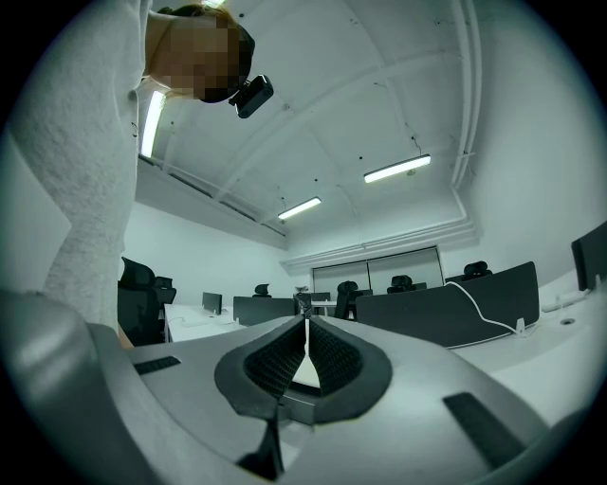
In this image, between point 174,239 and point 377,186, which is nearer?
point 174,239

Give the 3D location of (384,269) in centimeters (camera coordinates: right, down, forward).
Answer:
(186.1, 66.9, 310.6)

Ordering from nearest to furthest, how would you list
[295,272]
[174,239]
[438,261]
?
1. [174,239]
2. [438,261]
3. [295,272]

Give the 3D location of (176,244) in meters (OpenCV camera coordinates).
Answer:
(-2.373, 0.067, 2.122)

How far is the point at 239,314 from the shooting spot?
3.479ft

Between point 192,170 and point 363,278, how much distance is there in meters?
4.67

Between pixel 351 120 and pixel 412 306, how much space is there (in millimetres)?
2507

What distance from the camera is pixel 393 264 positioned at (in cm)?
301.8

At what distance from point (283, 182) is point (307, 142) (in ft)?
3.48

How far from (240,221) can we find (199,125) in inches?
89.15

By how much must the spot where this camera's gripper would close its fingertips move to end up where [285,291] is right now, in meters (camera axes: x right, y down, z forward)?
(-0.582, 1.379, 3.835)

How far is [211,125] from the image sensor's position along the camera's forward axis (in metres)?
1.70

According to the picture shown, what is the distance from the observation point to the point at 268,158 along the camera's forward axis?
2.42m

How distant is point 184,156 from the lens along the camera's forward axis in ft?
6.89

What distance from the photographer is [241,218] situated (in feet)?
11.37

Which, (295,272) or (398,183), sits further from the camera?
(295,272)

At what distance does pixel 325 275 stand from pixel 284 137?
11.161 ft

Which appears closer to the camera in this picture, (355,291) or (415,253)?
(355,291)

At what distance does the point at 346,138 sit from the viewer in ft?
6.78

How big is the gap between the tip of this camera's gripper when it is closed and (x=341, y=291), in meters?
1.71

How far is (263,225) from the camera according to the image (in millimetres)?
3993

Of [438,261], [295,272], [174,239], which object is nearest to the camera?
[174,239]

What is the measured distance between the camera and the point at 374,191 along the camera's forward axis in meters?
3.06

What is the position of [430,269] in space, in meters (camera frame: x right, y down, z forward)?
(2.662, 0.606, 2.475)

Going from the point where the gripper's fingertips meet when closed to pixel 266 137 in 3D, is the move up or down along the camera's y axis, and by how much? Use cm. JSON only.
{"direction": "up", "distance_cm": 174.6}

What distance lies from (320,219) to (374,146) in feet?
7.80

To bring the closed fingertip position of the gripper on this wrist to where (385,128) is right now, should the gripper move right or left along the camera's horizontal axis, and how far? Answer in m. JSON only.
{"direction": "right", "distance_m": 1.302}
